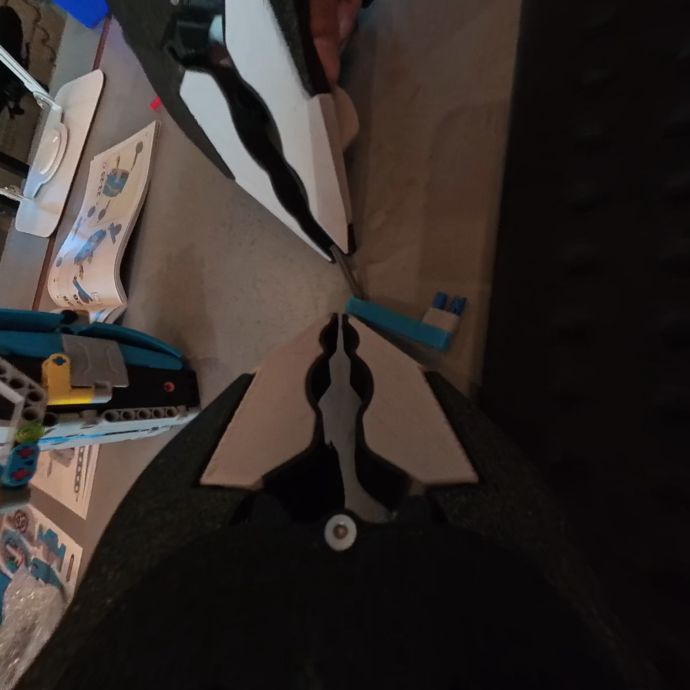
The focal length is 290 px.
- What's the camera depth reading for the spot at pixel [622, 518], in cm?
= 8.2
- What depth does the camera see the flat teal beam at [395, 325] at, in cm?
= 13.7
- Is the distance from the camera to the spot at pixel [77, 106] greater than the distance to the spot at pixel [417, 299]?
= yes
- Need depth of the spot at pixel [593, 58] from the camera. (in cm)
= 10.3
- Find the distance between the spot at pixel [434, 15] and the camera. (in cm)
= 16.0
